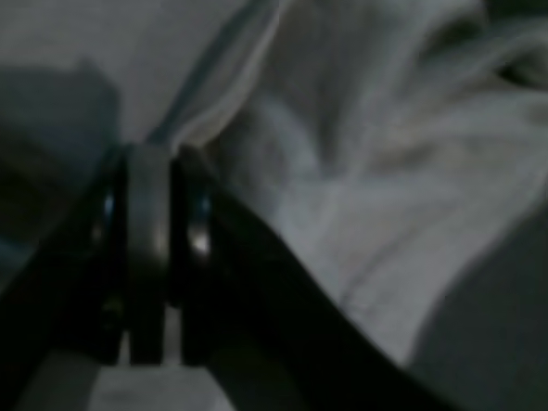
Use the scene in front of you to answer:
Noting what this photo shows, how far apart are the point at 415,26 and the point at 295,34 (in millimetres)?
30

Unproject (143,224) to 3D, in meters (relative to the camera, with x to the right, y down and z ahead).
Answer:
(-0.023, 0.003, 0.087)

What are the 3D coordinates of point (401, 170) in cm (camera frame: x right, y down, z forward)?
(3.4, -1.0, 15.3)

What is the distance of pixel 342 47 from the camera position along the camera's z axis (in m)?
0.136

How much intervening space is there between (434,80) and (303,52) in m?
0.036

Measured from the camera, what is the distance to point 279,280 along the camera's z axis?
0.076 meters

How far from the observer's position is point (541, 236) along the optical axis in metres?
0.191

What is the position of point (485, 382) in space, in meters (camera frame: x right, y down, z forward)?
(0.077, 0.067, 0.210)

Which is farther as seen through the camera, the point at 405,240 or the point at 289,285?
the point at 405,240

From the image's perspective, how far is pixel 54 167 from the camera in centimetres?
12.3

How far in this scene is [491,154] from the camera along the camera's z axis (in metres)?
0.163

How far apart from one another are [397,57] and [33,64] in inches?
3.57

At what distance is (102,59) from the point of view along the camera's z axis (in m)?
0.121

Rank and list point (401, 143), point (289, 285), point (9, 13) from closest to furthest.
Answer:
point (289, 285), point (9, 13), point (401, 143)

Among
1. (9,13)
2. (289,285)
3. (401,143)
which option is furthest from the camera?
(401,143)

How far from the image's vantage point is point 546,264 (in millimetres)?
197

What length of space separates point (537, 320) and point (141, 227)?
0.561 feet

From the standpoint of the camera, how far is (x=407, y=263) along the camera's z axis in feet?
0.545

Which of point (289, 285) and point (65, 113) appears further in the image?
point (65, 113)

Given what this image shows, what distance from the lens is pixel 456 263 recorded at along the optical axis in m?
0.174

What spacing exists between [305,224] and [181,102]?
0.048 m

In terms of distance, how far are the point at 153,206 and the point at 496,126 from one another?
11.1 cm

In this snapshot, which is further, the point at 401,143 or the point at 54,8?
the point at 401,143
